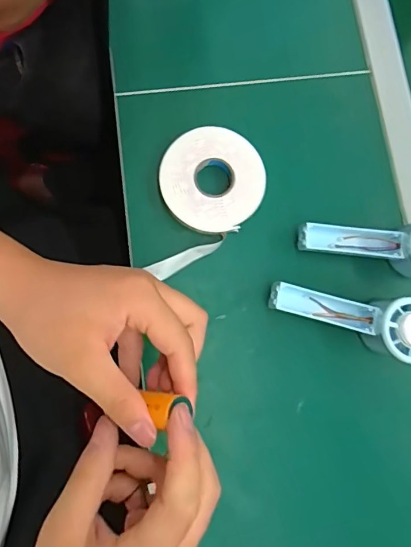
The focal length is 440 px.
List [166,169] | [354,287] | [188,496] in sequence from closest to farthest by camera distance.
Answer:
[188,496]
[166,169]
[354,287]

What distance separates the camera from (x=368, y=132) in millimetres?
514

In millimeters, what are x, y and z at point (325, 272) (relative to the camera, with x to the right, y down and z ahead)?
(126, -8, 488)

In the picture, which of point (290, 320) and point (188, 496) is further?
point (290, 320)

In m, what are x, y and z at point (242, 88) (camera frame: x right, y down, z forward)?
(0.041, -0.216, 0.478)

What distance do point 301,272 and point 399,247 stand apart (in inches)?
3.89

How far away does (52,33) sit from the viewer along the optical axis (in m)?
0.59

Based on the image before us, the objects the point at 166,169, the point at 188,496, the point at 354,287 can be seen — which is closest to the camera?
the point at 188,496

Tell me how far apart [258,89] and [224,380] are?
31.6 cm

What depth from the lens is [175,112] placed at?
1.560 feet

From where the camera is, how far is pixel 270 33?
542mm

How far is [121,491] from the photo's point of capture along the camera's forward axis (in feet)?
1.07

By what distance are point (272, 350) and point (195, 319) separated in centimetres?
17.4

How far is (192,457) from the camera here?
26.5 centimetres

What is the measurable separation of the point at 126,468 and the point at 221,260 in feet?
0.70

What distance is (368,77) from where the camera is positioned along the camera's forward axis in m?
0.49

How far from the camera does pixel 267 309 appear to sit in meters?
0.47

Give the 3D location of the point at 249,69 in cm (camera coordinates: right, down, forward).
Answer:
(5.9, -28.4, 56.8)

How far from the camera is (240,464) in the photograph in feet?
1.56

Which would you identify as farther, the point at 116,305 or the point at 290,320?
the point at 290,320

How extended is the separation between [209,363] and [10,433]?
20.3cm

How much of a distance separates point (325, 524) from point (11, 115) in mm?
646
